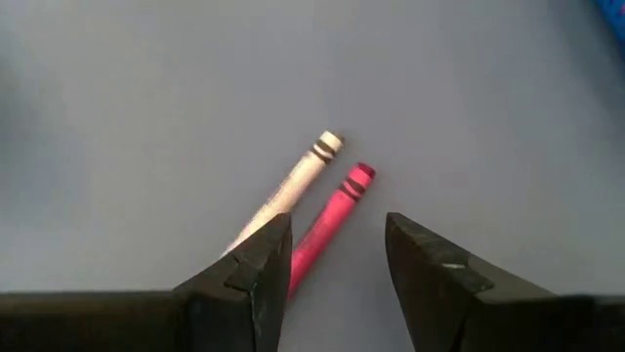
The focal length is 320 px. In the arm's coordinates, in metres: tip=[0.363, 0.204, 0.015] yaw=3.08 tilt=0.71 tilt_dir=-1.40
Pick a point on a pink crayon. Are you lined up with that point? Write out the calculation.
Pink crayon: at (346, 196)
Going straight down, the gripper lands at: (346, 236)
Gap right in the picture ≈ 0.001 m
Gap up in the picture ≈ 0.014 m
Picture right, in the arm's axes = (cos(yaw), sin(yaw)) = (cos(3.08), sin(3.08)) = (-0.998, 0.062)
Picture up, in the arm's axes = (-sin(yaw), cos(yaw)) = (-0.062, -0.998)
Move = gap right · picture right + gap up · picture up = 0.001 · (-0.998, 0.062) + 0.014 · (-0.062, -0.998) = (-0.002, -0.014) m
Goal = tip + move = (0.363, 0.204) + (-0.002, -0.014) = (0.361, 0.190) m
Distance to move = √((-0.002)² + (-0.014)²) = 0.014 m
Lined up (within 0.02 m)? 0.014 < 0.02, so yes
